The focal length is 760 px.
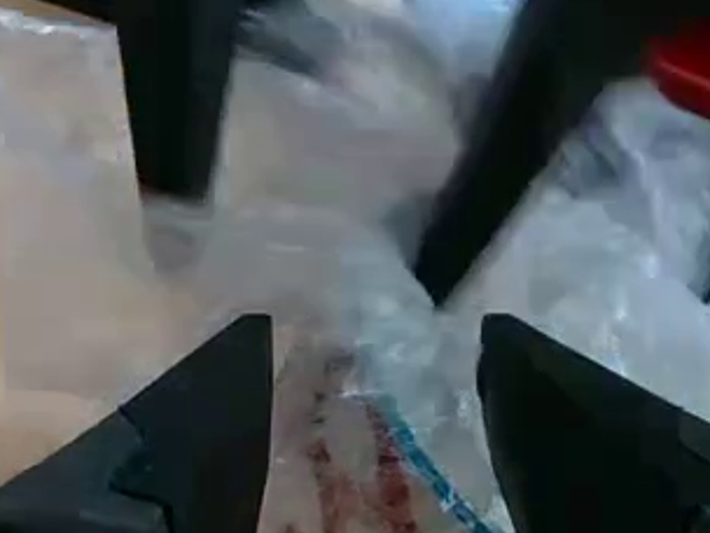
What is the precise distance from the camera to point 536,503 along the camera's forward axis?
8.6cm

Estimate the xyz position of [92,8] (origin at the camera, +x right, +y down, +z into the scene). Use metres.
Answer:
(-0.099, -0.097, 0.272)

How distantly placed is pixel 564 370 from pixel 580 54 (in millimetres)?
54

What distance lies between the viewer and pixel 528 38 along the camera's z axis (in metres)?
0.119

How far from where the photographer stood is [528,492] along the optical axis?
88mm

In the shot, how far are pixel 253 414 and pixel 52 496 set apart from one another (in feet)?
0.108

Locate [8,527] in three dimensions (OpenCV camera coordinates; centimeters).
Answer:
(-1.5, 1.2, 3.3)

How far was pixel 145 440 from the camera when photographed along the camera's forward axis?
0.220 ft

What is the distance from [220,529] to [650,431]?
0.041 metres

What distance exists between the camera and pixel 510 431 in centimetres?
9.2

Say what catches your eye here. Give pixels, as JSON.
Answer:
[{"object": "wrap", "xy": [328, 237]}]

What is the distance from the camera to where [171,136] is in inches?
4.70

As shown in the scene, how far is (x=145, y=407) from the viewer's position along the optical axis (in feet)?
0.244

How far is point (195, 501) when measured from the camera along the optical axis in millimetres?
63

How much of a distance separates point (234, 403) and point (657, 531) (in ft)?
0.133
